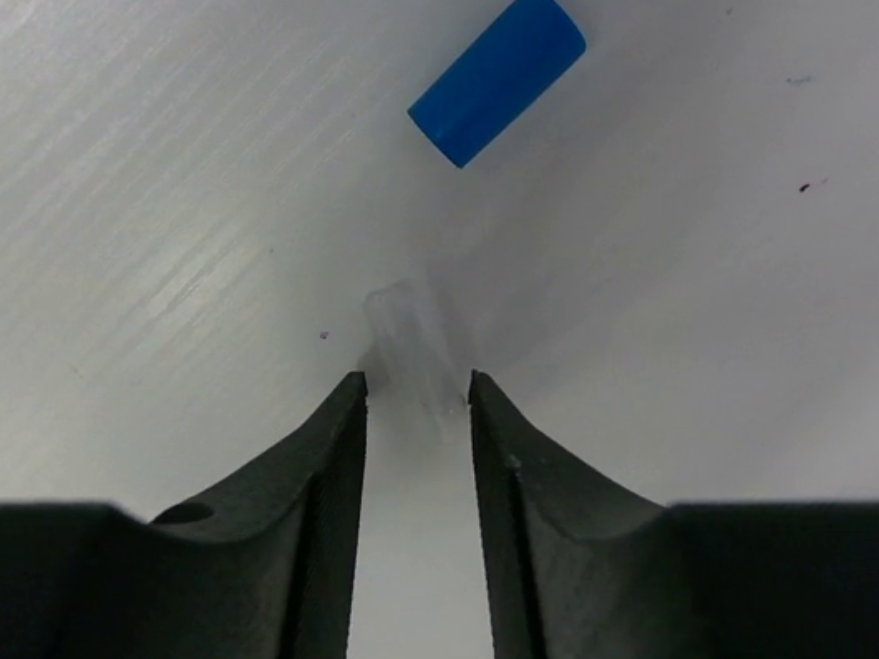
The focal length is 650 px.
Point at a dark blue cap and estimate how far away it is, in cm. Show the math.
Position in the image: (531, 43)
Edges: (432, 142), (563, 12)
Size in the image = √((563 - 432)² + (142 - 12)²) = 185 px
Physical size ≈ 3.1 cm
Depth = focal length × physical size / size in the image = 650 × 3.1 / 185 = 10.9 cm
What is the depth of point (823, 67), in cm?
13.2
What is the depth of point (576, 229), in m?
0.141
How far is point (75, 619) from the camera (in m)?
0.033
